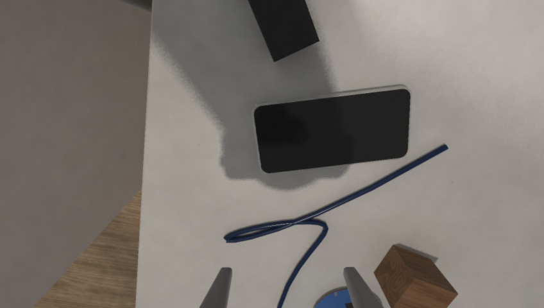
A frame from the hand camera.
From where this photo was taken, how far away is the block at (x=413, y=281), in mm? No need to be exact. It's about 270 mm away.
Q: distance between the phone at (x=333, y=129) and the block at (x=413, y=281), in mm? No need to be exact. They're about 164 mm apart.
Is the separation between the phone at (x=333, y=129) and the camera under 480 mm? Yep.
Distance of point (x=399, y=236) relative to point (x=67, y=2), in mm? No need to be exact. I'd say 700 mm.
point (x=211, y=276) further from lens than point (x=433, y=5) Yep.
Check: point (x=67, y=2) nearer than 1000 mm to camera? Yep.
How far does point (x=495, y=4) lie from the point of view of this shot, in mm? No need to be exact. It's 235 mm away.
Would you say point (x=111, y=235) or point (x=187, y=20) is farther from the camera? Point (x=111, y=235) is farther.
